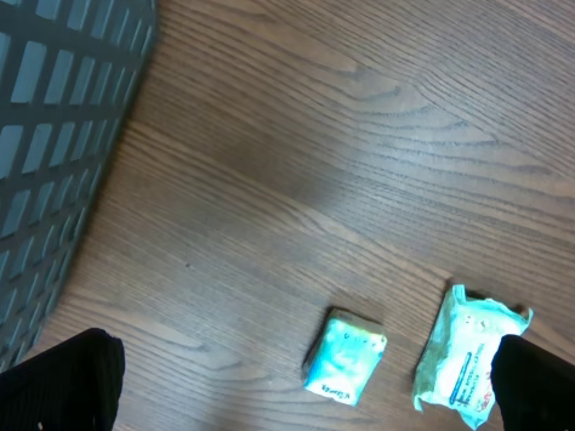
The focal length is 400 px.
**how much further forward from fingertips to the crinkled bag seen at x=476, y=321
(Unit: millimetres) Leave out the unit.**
191

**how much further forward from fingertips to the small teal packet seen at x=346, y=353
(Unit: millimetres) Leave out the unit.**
180

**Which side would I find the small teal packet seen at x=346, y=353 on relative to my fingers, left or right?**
right

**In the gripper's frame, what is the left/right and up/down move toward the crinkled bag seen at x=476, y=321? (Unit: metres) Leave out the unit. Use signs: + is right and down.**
(0.148, 0.158)

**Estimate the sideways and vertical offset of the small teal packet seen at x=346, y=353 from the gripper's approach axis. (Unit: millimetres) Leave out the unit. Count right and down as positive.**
(37, 185)

